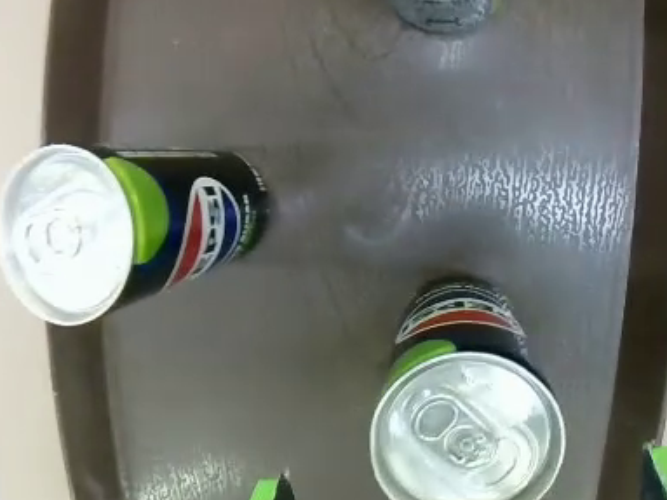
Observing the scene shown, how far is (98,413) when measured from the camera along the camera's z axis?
0.312m

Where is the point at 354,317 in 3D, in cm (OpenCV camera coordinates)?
(0.9, 3.0, 28.1)

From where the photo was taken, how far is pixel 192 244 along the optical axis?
8.00 inches

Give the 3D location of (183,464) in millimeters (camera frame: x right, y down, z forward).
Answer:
(-81, 110, 312)

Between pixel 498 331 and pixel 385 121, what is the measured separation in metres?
0.117

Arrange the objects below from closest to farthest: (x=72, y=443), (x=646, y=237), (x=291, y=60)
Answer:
(x=646, y=237), (x=291, y=60), (x=72, y=443)

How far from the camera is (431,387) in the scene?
157 mm

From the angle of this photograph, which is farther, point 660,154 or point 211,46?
point 211,46

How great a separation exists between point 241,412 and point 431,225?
129 millimetres

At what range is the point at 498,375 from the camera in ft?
0.506

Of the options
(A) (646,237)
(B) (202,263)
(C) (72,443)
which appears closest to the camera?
(B) (202,263)

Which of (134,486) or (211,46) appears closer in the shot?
(211,46)

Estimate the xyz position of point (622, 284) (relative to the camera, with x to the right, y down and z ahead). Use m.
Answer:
(0.125, 0.014, 0.254)

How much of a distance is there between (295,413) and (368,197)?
10.8 cm

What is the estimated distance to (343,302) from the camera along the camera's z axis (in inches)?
11.04

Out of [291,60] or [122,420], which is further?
[122,420]

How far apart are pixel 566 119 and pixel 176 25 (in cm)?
18.0

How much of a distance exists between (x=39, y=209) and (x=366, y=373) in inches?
6.49

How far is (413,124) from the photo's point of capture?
0.262m

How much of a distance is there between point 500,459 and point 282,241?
0.153 metres

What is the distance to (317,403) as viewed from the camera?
0.954 feet

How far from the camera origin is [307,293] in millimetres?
283

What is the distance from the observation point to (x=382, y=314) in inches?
10.92
